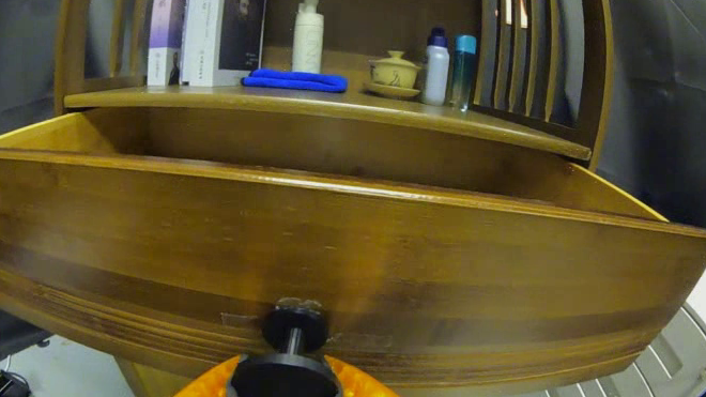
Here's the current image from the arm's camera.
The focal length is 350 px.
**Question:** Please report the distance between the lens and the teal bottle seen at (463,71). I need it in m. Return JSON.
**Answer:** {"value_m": 0.503}

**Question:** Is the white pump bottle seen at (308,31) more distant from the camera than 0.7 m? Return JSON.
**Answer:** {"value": false}

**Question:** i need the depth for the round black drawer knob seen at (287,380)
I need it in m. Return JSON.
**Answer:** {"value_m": 0.106}

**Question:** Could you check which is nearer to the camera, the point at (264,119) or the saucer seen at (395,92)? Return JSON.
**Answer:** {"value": "point at (264,119)"}

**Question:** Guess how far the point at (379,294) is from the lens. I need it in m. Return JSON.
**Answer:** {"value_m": 0.145}

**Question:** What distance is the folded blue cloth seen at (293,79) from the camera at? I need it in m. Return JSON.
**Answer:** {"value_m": 0.444}

